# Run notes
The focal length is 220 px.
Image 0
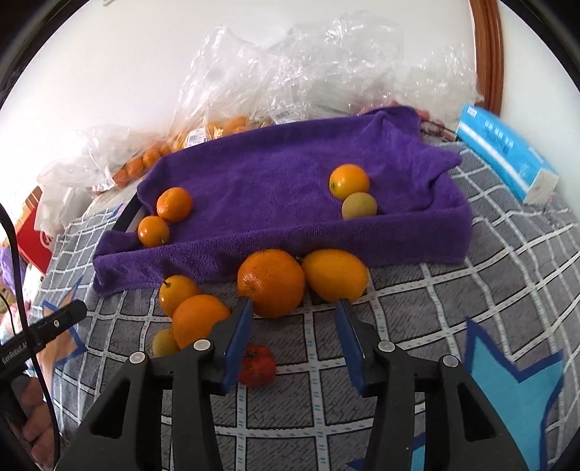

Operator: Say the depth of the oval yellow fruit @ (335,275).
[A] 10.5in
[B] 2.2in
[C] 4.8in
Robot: C
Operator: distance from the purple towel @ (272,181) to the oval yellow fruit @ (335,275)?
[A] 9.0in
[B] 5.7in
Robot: B
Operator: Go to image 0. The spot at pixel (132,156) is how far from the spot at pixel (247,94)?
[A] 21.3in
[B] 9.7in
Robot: B
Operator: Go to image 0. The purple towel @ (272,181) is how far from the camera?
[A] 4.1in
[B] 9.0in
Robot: B
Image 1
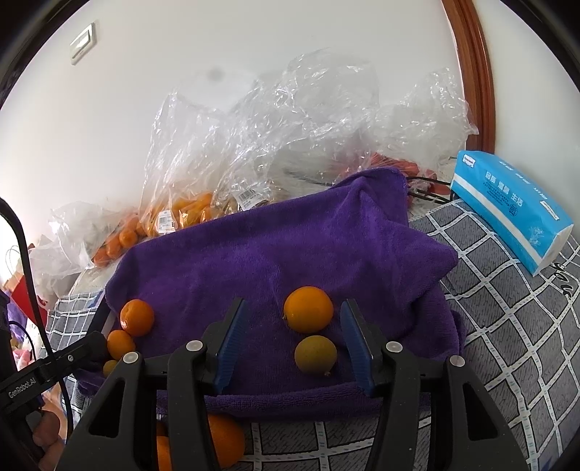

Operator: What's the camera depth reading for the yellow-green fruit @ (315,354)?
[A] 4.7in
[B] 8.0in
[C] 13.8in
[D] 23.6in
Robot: A
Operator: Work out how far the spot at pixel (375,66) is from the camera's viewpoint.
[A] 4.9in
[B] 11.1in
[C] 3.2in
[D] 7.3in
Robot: B
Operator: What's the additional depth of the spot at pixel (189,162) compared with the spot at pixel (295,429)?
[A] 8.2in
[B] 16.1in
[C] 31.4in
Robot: A
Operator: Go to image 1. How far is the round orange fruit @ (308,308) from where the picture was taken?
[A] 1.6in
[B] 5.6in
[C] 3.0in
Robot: B
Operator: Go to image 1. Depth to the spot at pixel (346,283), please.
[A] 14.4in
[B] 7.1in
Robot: B
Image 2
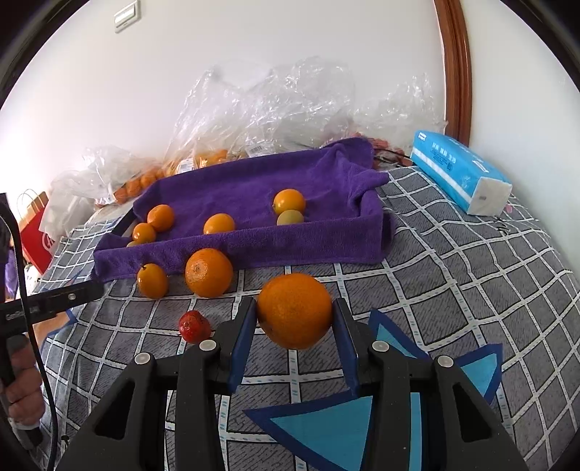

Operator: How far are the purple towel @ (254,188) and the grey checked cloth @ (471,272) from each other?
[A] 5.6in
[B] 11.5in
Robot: B
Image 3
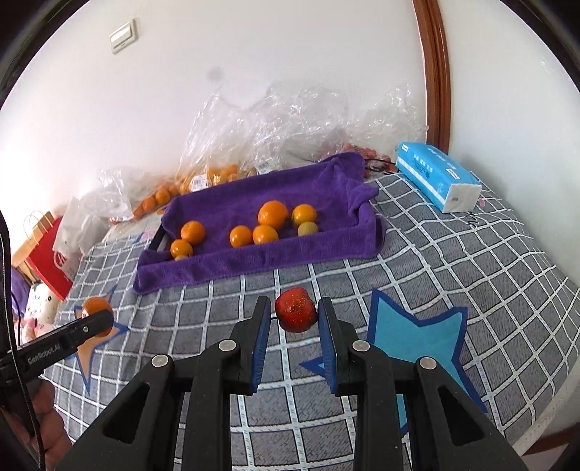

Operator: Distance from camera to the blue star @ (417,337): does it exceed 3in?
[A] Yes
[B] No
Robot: A
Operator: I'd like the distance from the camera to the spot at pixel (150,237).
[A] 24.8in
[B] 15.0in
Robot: B
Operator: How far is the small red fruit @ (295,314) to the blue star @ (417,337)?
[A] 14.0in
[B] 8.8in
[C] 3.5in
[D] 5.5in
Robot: D
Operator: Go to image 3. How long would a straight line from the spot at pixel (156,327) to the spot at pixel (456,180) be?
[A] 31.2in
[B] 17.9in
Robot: B
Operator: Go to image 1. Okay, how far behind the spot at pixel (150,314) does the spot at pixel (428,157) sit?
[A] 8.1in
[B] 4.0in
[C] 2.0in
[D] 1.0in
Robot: B
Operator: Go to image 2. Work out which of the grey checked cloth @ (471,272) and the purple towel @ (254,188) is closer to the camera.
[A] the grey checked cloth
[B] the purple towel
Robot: A
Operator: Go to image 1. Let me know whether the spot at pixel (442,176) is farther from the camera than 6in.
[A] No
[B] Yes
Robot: B
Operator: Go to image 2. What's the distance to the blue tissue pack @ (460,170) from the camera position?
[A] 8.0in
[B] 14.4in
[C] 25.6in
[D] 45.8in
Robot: A
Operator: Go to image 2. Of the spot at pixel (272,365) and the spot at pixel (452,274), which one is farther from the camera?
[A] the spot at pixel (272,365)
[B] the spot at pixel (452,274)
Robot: B
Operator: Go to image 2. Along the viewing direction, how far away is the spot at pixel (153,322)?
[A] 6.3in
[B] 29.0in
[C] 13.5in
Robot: A
